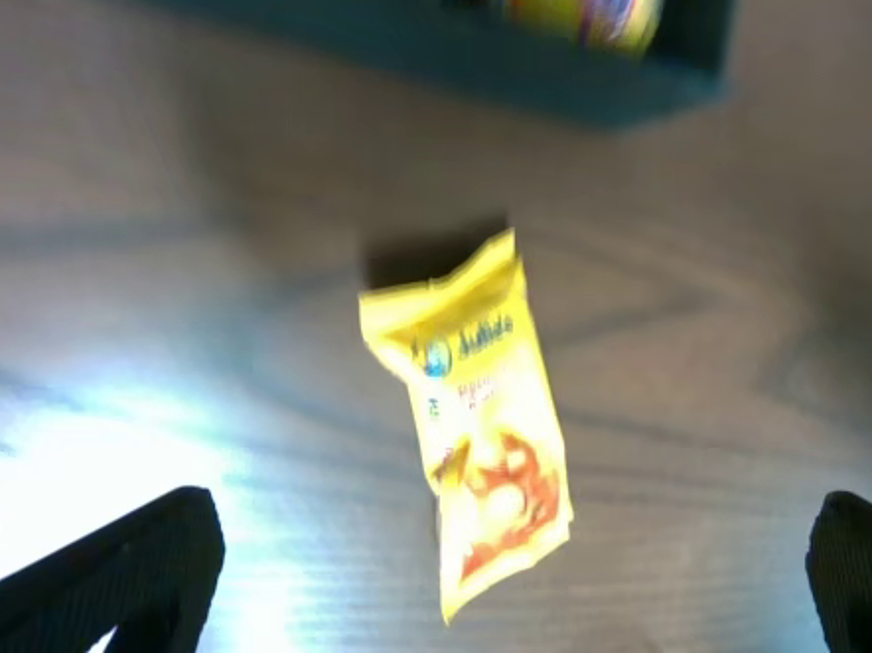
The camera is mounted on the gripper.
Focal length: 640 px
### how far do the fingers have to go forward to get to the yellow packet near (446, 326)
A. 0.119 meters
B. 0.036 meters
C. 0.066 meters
A.

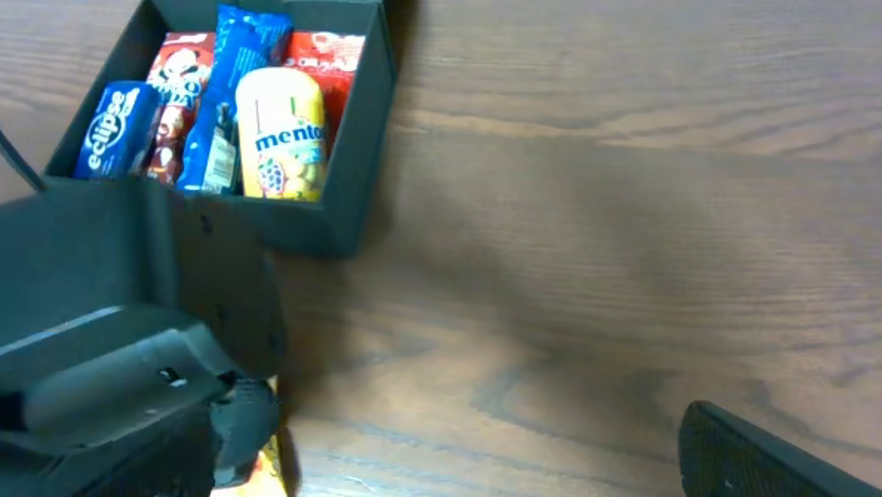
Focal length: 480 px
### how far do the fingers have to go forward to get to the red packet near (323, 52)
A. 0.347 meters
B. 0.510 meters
A.

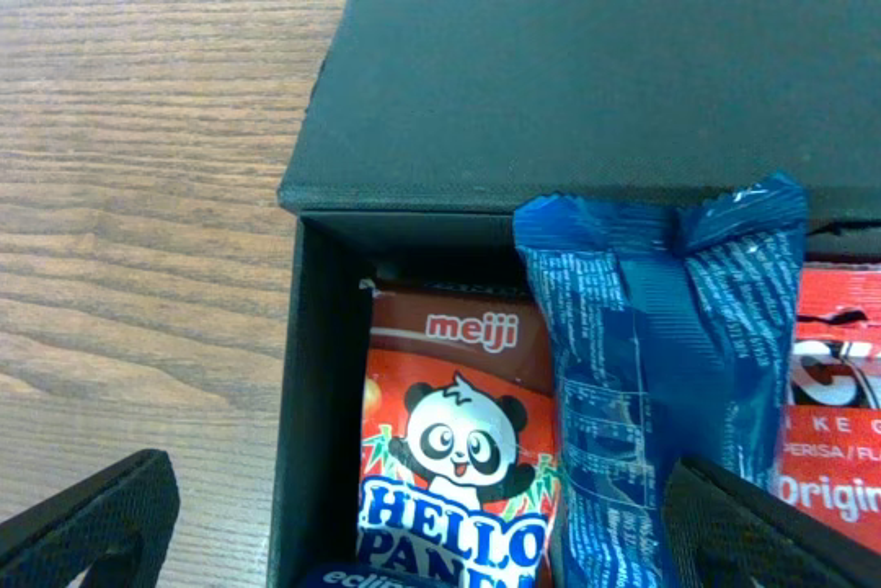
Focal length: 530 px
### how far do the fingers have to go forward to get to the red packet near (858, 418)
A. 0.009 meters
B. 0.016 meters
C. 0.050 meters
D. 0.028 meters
D.

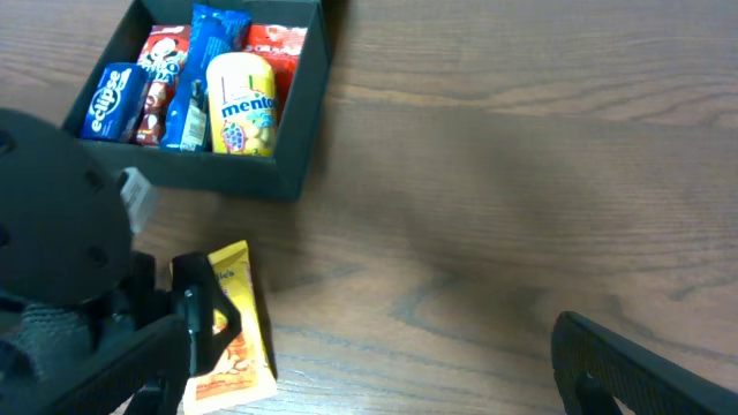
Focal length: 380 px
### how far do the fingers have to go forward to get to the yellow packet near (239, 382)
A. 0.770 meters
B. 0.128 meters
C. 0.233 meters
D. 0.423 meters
B.

